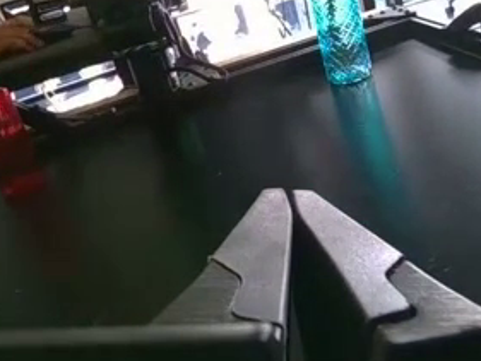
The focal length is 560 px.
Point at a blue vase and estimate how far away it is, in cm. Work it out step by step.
Pixel: (339, 28)
Edge pixels: (317, 33), (362, 24)
Span in the image = sqrt((362 - 317)^2 + (33 - 24)^2) = 46 px
Physical span ≈ 5.3 cm
Depth = focal length * physical span / span in the image = 560 * 5.3 / 46 = 64.5 cm
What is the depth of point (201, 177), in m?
0.543
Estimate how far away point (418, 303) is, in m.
0.064
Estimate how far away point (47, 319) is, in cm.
39.5
